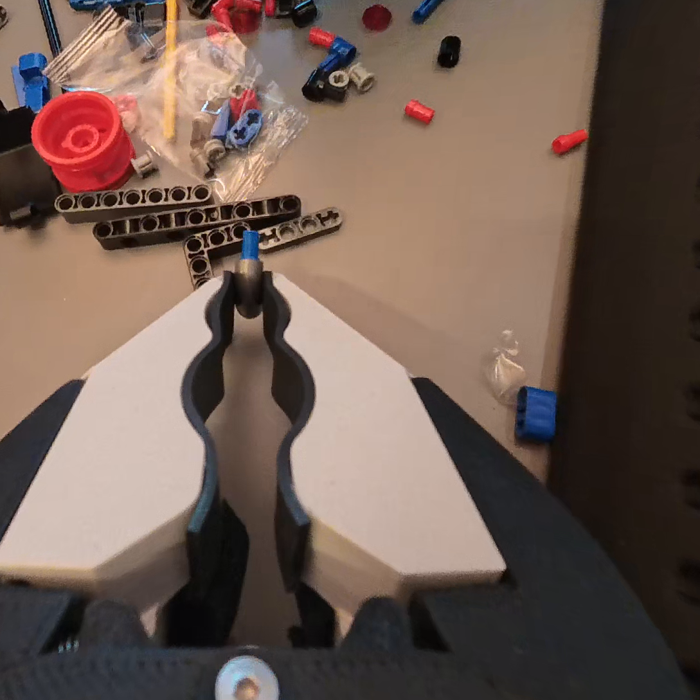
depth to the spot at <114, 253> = 167 millimetres.
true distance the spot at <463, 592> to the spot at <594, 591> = 15 millimetres.
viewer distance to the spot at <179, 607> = 139 millimetres.
